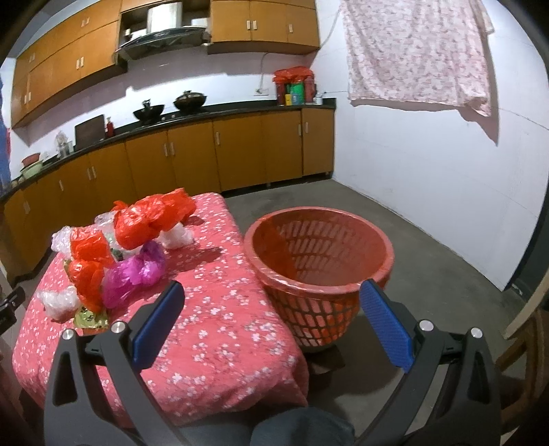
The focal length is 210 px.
Along the optical axis, the spot at <95, 178> lies beyond the spot at <269, 313> by 1.048 m.
Along the camera's viewing axis, the spot at <129, 306> is 0.242 m out.
Looking through the camera, the spot at <270, 157> is about 1.816 m away.
